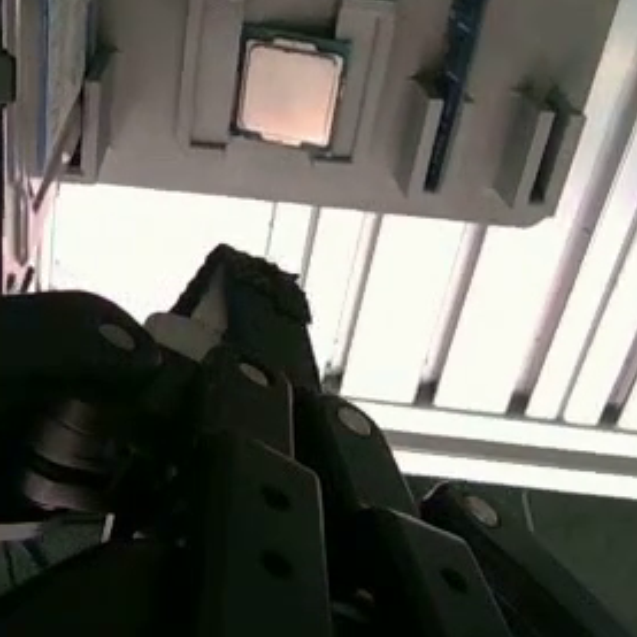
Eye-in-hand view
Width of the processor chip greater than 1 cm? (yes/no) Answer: yes
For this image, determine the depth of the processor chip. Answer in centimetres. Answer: 29.7 cm
